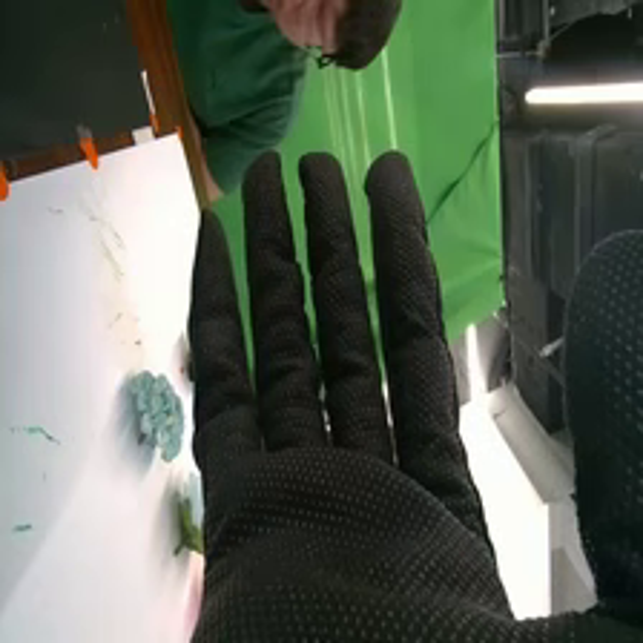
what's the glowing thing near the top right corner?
It's a bright white light tube.

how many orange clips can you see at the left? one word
Two

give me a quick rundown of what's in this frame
A black dotted glove with its fingers extended fills the middle of the view. On the left is a white surface with a teal flower and orange clips at its edge, and at the top a person in a green top is in front of a green backdrop. The right side is dark, with a bright light tube near the top.

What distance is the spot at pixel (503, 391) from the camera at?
3351 millimeters

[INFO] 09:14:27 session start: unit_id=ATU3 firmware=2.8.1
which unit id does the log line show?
The unit id is ATU3.

